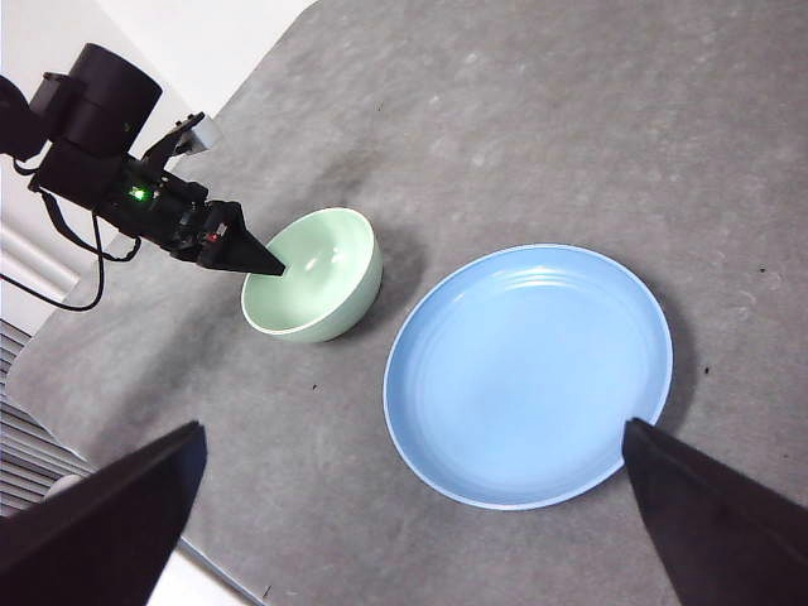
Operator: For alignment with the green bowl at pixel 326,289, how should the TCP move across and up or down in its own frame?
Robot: left: 0.084 metres / down: 0.113 metres
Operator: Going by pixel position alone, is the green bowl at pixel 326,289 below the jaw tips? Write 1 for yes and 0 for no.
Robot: 0
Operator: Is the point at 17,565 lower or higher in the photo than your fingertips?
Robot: lower
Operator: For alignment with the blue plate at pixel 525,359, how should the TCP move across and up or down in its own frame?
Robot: right: 0.079 metres / down: 0.113 metres
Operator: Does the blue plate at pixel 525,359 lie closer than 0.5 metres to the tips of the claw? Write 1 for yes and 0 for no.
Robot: 1
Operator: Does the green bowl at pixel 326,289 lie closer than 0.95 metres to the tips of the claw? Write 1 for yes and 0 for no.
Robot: 1
